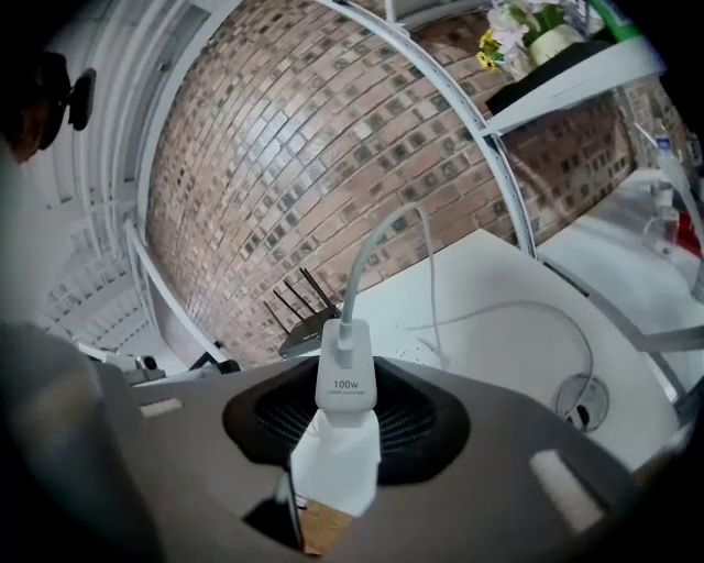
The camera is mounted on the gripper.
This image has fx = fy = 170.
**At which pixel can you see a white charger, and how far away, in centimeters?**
x=347, y=385, 8 cm

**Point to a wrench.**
No wrench in view, so I can't say.

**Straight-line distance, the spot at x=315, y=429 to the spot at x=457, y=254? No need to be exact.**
In the real scene, the spot at x=315, y=429 and the spot at x=457, y=254 are separated by 54 cm, point to point.

